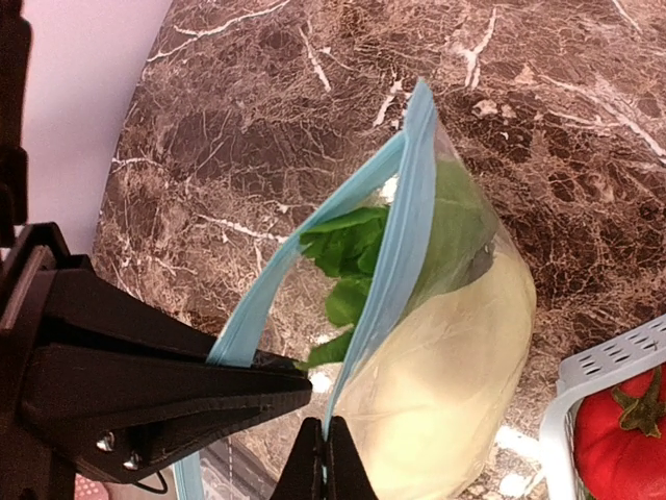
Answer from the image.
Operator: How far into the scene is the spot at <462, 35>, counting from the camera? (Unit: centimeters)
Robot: Roughly 20.7 centimeters
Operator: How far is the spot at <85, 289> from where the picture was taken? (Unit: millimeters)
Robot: Roughly 84 millimeters
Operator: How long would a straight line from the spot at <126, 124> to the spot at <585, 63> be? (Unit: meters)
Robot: Roughly 0.550 meters
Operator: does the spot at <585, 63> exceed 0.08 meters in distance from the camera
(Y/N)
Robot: Y
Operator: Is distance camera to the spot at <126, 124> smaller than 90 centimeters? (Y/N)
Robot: Y
